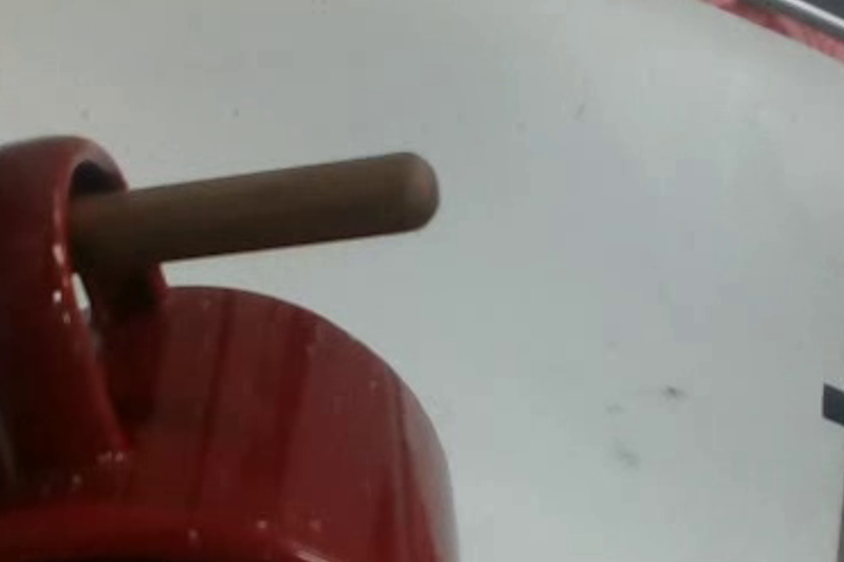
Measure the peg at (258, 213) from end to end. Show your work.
Physical size ≈ 4.4 cm
Endpoints: (71, 241), (438, 188)
Size in pixels = √((438 - 71)² + (241 - 188)²) = 371 px
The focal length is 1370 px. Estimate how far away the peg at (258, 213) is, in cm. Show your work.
Distance from the camera = focal length · physical size / size in pixels = 1370 · 4.4 / 371 = 16.2 cm
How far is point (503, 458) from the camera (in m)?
0.516
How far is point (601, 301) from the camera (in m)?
0.566
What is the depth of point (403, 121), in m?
0.585
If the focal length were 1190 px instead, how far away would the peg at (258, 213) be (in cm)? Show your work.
Distance from the camera = focal length · physical size / size in pixels = 1190 · 4.4 / 371 = 14.1 cm
